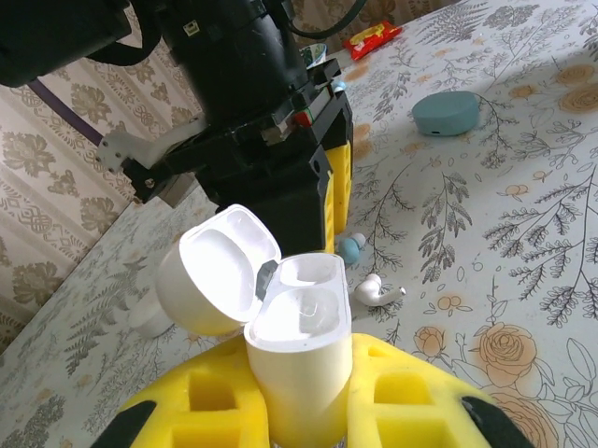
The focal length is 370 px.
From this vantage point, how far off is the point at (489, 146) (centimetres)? It's about 29.7cm away.
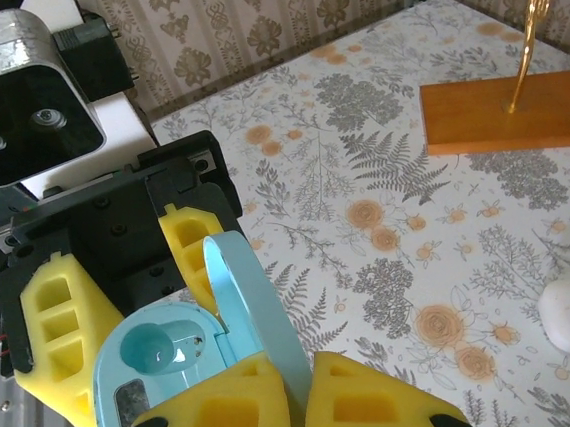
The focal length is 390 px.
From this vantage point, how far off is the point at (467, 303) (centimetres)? It's about 35.7cm away.
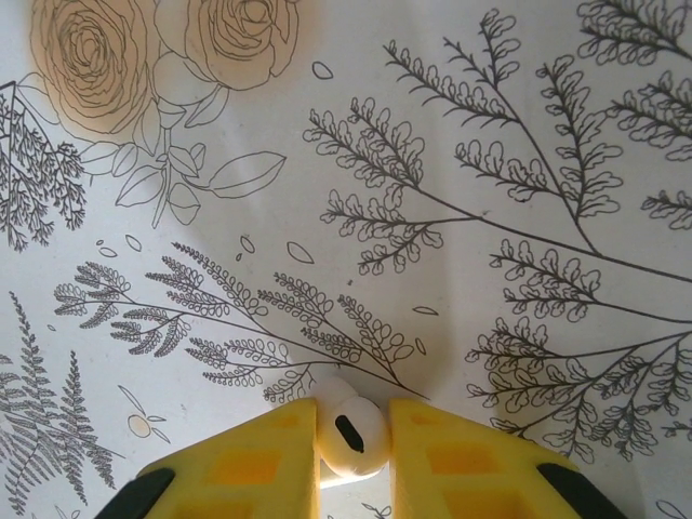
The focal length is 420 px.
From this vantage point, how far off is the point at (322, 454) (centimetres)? It's about 8.9cm away.
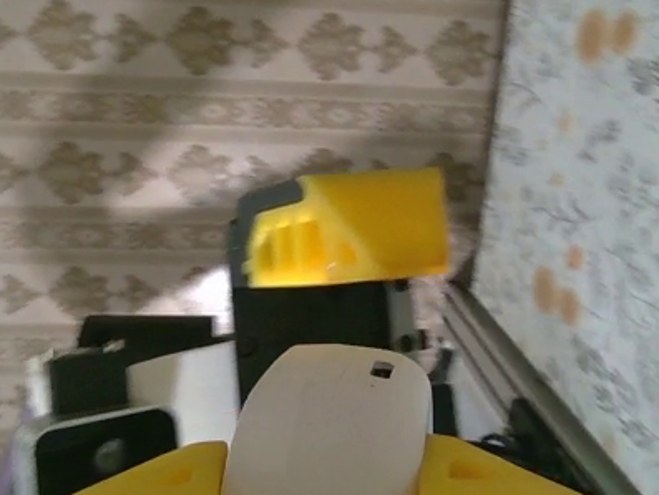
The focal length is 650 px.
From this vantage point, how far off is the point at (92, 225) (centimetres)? It's about 70.1cm away.
